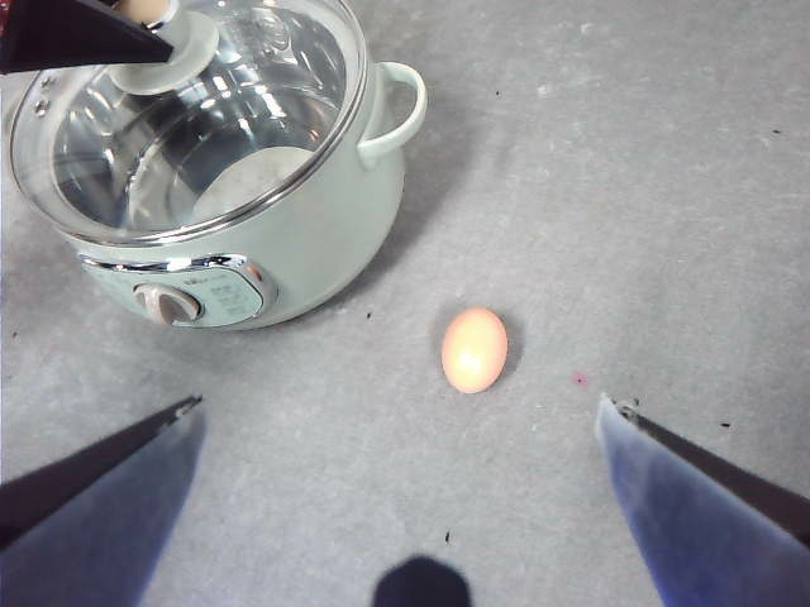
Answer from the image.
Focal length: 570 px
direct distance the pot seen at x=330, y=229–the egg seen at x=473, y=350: 120 mm
